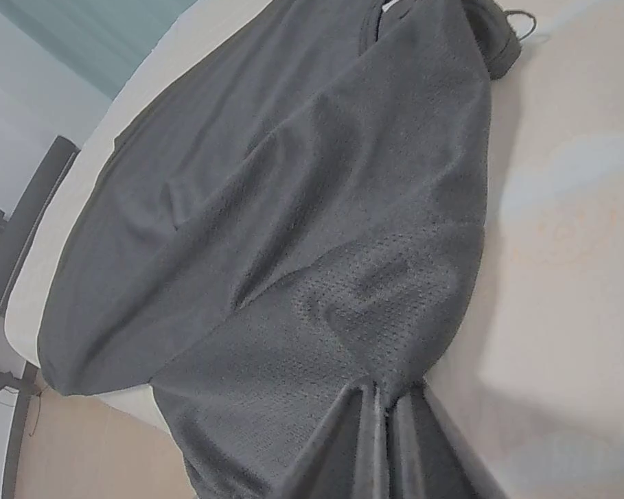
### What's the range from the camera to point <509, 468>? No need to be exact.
~8 cm

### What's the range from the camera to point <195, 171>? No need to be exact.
~26 cm

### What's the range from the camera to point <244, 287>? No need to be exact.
~17 cm

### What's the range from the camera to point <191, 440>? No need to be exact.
~16 cm

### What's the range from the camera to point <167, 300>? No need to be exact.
~21 cm

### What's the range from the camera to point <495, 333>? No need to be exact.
~9 cm

